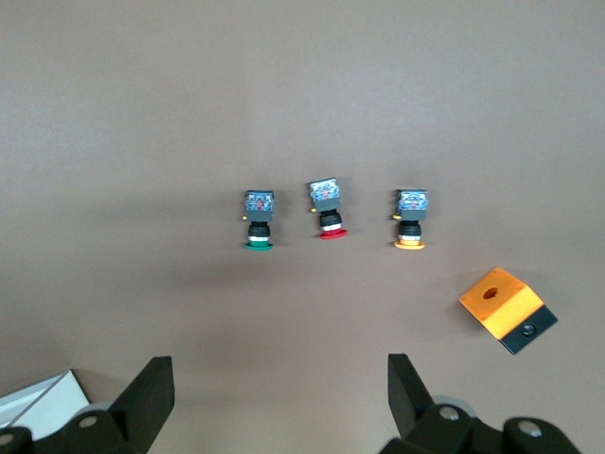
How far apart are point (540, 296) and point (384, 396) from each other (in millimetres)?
272

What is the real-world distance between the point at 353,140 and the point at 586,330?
0.441 metres

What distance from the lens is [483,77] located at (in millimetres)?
452

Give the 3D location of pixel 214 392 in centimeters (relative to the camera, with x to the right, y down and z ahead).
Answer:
(-14.0, 25.4, 56.2)

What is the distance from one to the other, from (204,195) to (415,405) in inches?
16.79

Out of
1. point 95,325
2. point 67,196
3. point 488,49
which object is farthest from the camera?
point 95,325

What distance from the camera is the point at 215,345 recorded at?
1.782 ft

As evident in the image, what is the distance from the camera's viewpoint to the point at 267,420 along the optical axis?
1.880 ft

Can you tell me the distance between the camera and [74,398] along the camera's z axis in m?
0.534

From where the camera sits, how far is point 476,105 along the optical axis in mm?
460

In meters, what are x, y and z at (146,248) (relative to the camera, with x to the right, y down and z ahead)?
(-0.222, 0.028, 0.510)

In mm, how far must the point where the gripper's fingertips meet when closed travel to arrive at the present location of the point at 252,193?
321

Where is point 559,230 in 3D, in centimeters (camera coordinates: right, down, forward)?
(34.8, 0.3, 49.6)

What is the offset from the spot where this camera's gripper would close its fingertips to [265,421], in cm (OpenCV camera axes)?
(-5.2, 24.4, 41.0)

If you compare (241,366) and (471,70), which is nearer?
(471,70)

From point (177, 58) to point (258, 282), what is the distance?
0.310 m

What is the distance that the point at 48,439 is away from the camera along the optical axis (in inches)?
4.12

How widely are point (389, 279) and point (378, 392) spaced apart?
0.184 metres

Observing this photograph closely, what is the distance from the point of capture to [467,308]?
52.3 cm

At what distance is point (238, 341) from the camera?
0.541 m

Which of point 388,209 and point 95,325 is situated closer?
point 388,209

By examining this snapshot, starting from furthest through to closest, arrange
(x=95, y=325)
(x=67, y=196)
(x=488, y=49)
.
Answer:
(x=95, y=325) → (x=67, y=196) → (x=488, y=49)

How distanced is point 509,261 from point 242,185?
38.4 centimetres

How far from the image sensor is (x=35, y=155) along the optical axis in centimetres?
48.1

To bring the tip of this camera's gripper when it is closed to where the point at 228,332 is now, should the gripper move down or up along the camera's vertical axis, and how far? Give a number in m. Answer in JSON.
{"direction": "down", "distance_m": 0.093}

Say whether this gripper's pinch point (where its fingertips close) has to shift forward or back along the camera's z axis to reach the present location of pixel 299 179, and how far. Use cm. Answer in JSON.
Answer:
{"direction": "forward", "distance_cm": 32.2}

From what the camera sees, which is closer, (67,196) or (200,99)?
(200,99)
